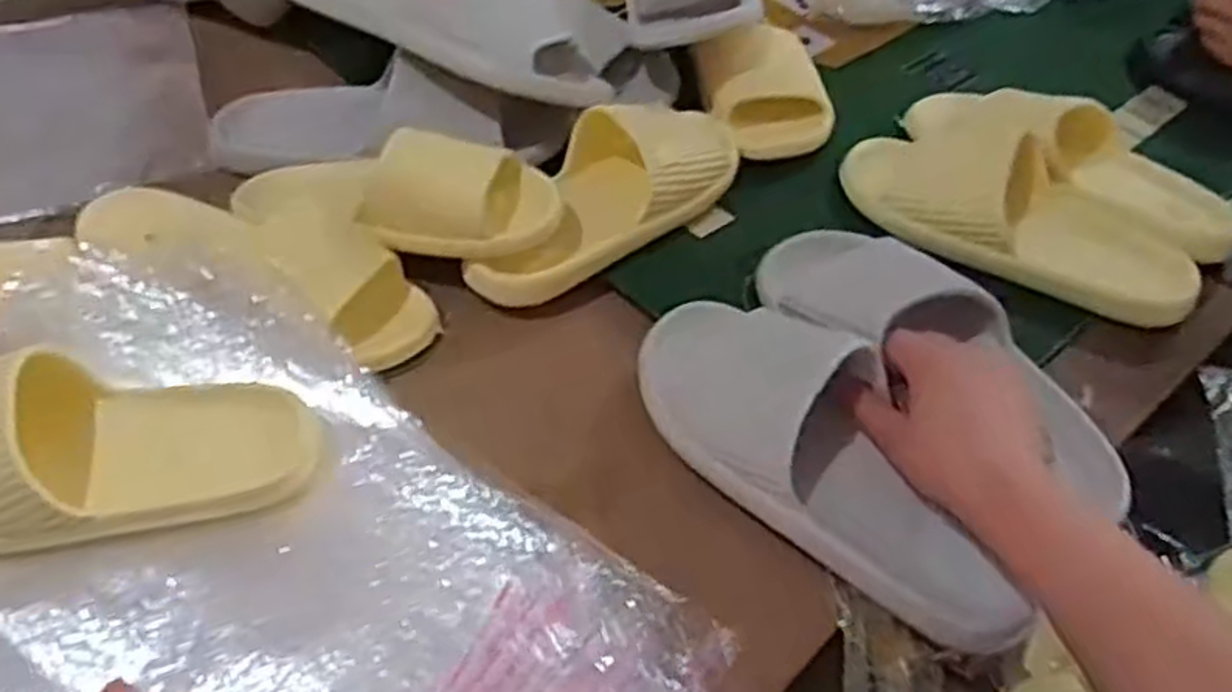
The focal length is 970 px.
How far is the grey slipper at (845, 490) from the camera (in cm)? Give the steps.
Edge pixels: (645, 335), (1033, 613)
Physical span parallel to the image plane ≈ 27.2 cm
Apparent span = √((1033 - 645)² + (613 - 335)²) = 477 px
Depth = focal length · physical span / apparent span = 970 · 27.2 / 477 = 55.3 cm
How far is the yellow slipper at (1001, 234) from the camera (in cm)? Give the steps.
Edge pixels: (845, 155), (1201, 287)
Physical span parallel to the image plane ≈ 28.2 cm
Apparent span = √((1201 - 845)² + (287 - 155)²) = 380 px
Depth = focal length · physical span / apparent span = 970 · 28.2 / 380 = 72.0 cm
